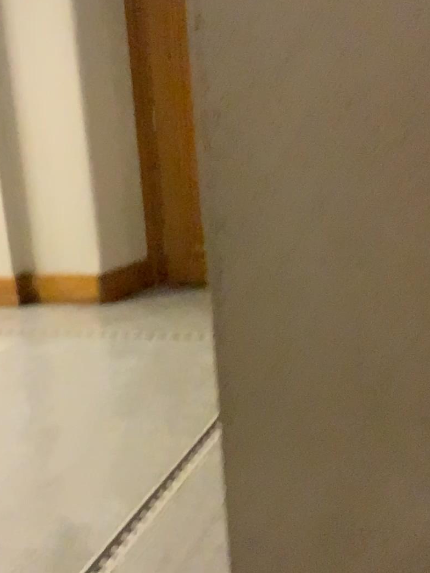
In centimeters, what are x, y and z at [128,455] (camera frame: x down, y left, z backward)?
(70, 36, -361)

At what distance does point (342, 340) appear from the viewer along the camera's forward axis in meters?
1.53

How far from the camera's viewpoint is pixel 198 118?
60.0 inches

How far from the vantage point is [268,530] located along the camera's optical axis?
1660 mm

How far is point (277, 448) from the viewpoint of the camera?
63.5 inches

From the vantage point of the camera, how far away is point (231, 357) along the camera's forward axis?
161 cm

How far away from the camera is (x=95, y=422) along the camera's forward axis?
403cm

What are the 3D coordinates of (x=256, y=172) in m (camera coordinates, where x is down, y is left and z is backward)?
(-0.20, -0.07, -1.52)

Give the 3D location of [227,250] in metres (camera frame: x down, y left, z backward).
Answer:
(-0.06, -0.02, -1.57)

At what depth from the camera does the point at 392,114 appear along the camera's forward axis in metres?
1.42

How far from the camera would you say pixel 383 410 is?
154cm

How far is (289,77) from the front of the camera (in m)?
1.46
